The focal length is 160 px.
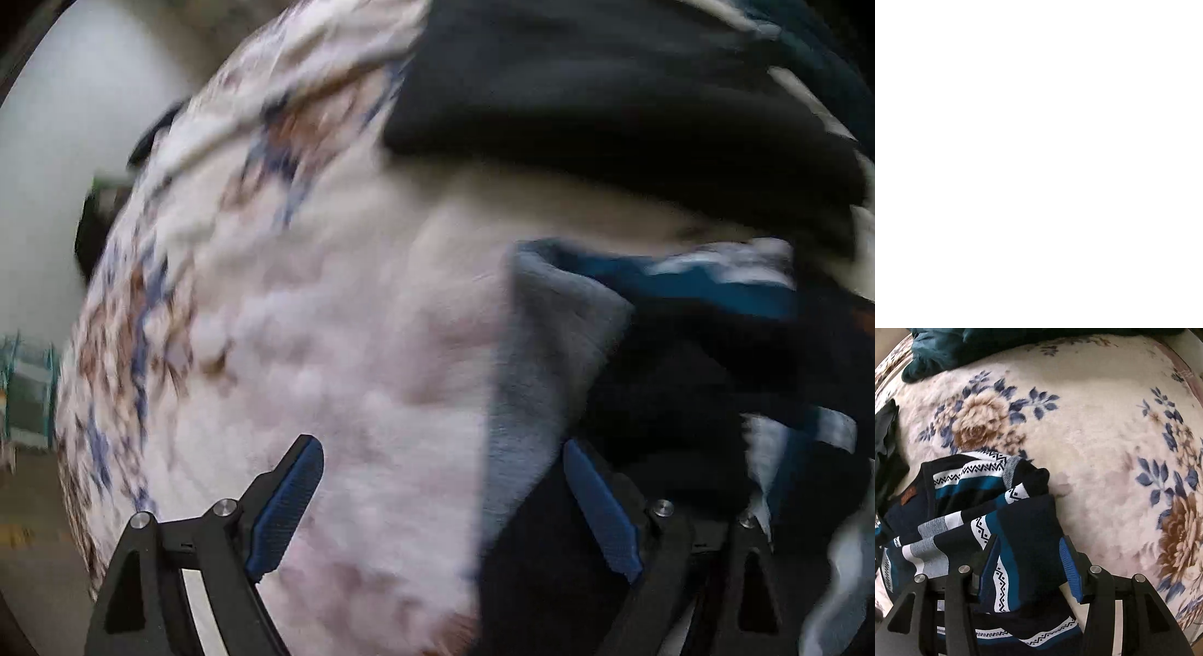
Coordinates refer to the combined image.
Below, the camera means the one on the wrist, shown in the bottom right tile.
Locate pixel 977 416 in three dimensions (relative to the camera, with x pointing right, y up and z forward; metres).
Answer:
(-0.102, 0.130, 0.217)

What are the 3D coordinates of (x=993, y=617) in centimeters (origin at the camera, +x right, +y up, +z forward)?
(-6.7, -19.4, 16.5)

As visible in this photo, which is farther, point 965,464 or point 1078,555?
point 965,464

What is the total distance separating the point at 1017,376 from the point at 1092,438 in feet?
0.57

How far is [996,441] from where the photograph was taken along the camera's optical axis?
8.29 inches

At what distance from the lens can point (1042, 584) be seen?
156mm

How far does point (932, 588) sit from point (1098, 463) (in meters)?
0.22

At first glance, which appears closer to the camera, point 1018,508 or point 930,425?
point 1018,508

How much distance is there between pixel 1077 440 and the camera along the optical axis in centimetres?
20.0

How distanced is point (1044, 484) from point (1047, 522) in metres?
0.04

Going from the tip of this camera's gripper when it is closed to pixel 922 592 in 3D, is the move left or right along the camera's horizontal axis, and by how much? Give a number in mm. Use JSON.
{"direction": "left", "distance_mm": 50}

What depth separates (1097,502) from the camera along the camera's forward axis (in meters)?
0.19

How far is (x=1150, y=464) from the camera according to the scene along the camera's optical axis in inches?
7.41

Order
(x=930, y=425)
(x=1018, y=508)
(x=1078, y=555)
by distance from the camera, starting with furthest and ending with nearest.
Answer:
(x=930, y=425) > (x=1018, y=508) > (x=1078, y=555)

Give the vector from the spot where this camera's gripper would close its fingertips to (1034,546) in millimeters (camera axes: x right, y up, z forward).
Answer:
(2, -21, 30)

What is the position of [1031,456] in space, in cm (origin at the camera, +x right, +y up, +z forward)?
(-1.0, 5.0, 20.4)

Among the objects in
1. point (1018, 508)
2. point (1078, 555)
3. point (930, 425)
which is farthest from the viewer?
point (930, 425)

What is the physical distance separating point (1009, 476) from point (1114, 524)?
0.15m

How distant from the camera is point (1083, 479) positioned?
196 mm

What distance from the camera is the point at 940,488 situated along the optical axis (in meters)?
0.20

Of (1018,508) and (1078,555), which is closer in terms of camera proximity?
(1078,555)

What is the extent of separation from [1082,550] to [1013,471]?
138mm

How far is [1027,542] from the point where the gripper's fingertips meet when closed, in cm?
3.5

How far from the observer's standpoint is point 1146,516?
0.603 feet

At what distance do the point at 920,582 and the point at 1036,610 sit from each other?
181 mm

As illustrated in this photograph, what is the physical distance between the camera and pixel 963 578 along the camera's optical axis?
60 mm

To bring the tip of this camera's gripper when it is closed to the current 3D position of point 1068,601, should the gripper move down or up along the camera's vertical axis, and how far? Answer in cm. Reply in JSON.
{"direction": "down", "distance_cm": 12.8}
